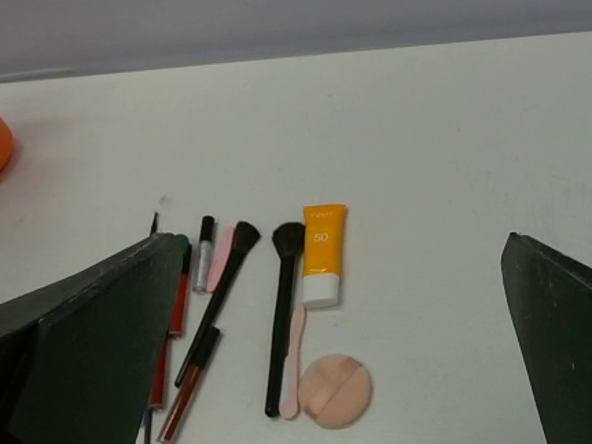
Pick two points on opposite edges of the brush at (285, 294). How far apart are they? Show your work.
Real size ≈ 15.3 cm
Endpoints: (282, 380), (289, 224)
Size in the image = √((289 − 282)² + (380 − 224)²) = 156 px
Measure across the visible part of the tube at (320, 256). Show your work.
Real size ≈ 3.5 cm
Endpoints: (304, 256), (341, 257)
Size in the image = √((341 − 304)² + (257 − 256)²) = 37 px
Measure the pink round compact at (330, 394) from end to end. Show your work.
Real size ≈ 5.7 cm
Endpoints: (310, 417), (359, 363)
Size in the image = √((359 − 310)² + (417 − 363)²) = 73 px
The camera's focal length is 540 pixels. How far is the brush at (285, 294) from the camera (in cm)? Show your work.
Depth = focal length × real size / size in the image = 540 × 15.3 / 156 = 53.0 cm
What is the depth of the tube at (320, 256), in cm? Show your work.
Depth = focal length × real size / size in the image = 540 × 3.5 / 37 = 51.1 cm
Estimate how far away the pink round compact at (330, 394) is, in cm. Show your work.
Depth = focal length × real size / size in the image = 540 × 5.7 / 73 = 42.2 cm
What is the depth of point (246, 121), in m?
0.694
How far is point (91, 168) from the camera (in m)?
0.695
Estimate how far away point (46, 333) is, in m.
0.084
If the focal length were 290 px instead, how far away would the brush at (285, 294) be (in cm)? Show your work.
Depth = focal length × real size / size in the image = 290 × 15.3 / 156 = 28.4 cm
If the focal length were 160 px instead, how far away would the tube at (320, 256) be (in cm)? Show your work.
Depth = focal length × real size / size in the image = 160 × 3.5 / 37 = 15.1 cm
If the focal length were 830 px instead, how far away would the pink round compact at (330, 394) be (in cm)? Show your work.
Depth = focal length × real size / size in the image = 830 × 5.7 / 73 = 64.8 cm
